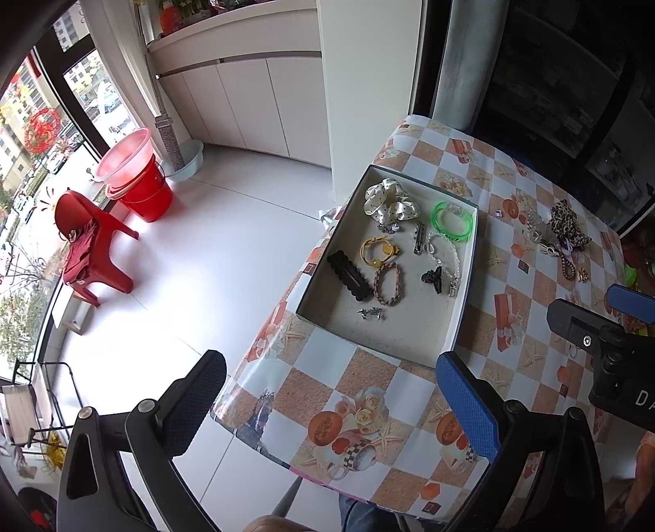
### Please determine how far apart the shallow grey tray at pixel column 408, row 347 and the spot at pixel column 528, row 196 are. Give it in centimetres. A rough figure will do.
45 centimetres

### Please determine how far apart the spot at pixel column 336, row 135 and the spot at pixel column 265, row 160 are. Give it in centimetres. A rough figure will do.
65 centimetres

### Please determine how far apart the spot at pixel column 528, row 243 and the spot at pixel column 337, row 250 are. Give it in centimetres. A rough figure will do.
38 centimetres

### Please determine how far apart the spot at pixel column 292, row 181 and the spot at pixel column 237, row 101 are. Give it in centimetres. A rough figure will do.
50 centimetres

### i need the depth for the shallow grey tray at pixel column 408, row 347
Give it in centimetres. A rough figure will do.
33 centimetres

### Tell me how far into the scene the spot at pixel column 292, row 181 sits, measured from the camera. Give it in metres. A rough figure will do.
1.18 metres

